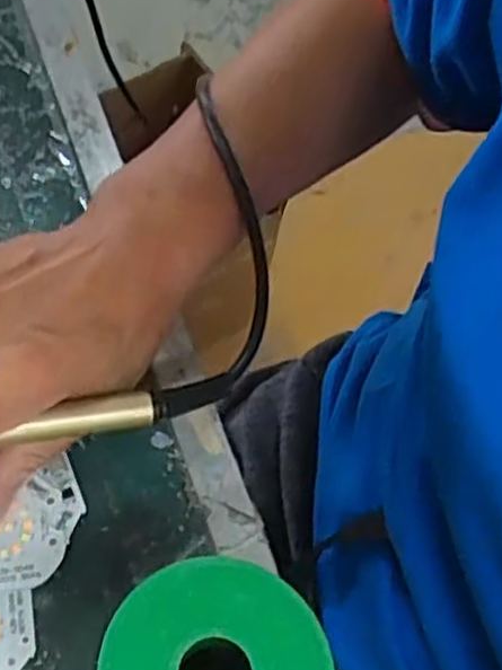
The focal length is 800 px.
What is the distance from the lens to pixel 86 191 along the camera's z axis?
0.384 meters

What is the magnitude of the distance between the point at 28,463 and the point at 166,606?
0.084 meters

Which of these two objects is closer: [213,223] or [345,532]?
[213,223]

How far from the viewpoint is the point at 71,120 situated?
15.75 inches

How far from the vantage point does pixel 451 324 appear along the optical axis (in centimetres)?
29.6

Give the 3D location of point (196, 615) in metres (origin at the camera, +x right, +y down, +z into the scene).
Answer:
(-0.016, 0.085, 0.237)

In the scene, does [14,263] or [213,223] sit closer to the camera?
[14,263]

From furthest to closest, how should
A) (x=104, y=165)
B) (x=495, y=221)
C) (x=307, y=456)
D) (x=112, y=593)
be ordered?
(x=307, y=456), (x=104, y=165), (x=112, y=593), (x=495, y=221)

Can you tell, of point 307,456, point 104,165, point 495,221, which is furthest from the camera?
point 307,456

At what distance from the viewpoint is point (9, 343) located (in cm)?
25.1

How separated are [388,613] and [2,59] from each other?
337 mm

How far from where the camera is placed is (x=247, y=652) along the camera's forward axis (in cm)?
23.3

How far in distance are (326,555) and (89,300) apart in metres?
0.209

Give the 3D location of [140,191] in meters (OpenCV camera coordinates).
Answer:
(-0.043, -0.055, 0.306)

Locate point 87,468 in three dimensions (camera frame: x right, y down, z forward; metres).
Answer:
(-0.068, 0.055, 0.324)

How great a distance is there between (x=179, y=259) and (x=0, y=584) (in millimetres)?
139

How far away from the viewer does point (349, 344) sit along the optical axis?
20.32 inches

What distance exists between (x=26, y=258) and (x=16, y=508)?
0.097m

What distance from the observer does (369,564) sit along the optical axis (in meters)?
0.386

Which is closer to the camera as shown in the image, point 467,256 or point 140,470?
point 467,256

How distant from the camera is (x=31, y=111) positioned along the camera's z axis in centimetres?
39.9

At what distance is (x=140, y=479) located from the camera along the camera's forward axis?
1.069 ft

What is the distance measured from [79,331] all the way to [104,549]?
0.321 ft
